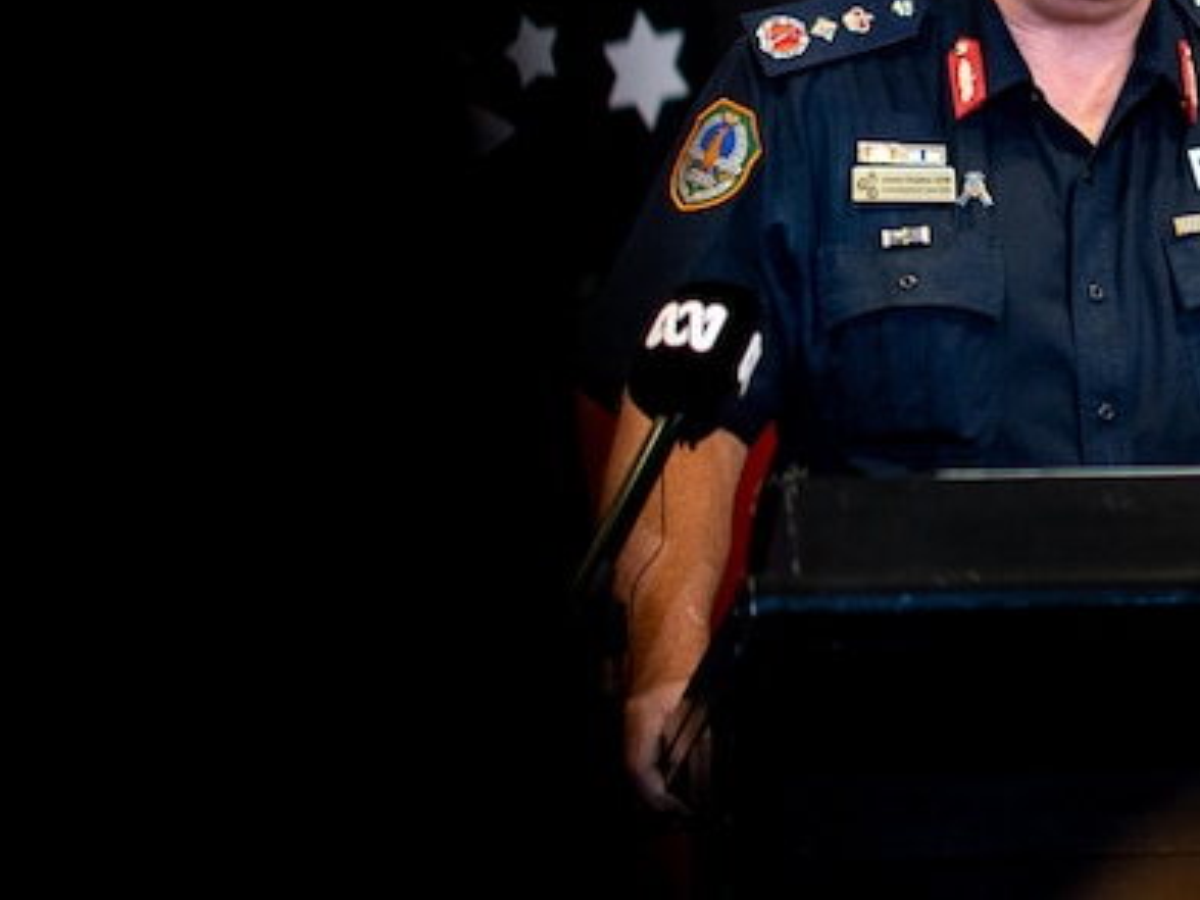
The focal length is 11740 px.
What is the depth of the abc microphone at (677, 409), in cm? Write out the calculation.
Edge pixels: (734, 285), (575, 603)
Actual span parallel to the image plane ≈ 21.6 cm
Span in the image = √((734 - 575)² + (603 - 285)²) = 356 px
Distance from the camera = focal length · actual span / span in the image = 11740 · 21.6 / 356 = 712.3 cm
